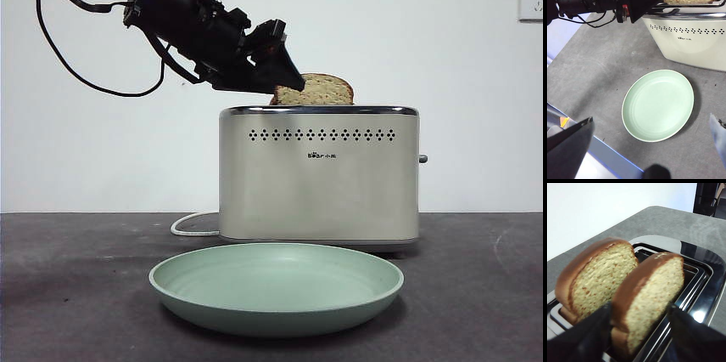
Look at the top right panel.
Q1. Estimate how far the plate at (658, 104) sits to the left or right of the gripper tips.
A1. From here, 1.3 cm right.

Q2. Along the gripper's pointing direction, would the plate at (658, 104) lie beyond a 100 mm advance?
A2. Yes

